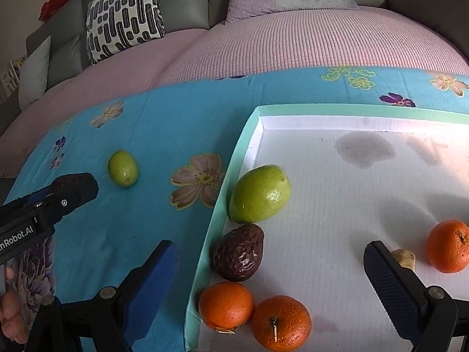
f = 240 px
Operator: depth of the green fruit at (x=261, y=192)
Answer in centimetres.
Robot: It's roughly 17.1 centimetres from the lens.
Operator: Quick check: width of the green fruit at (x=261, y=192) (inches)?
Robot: About 2.0 inches.
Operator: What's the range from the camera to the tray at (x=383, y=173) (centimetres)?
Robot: 19.9 centimetres from the camera.
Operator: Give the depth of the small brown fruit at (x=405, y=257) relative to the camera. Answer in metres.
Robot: The small brown fruit at (x=405, y=257) sits about 0.129 metres away.
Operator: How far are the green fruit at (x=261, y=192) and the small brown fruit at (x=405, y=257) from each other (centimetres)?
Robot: I'd say 11.0 centimetres.
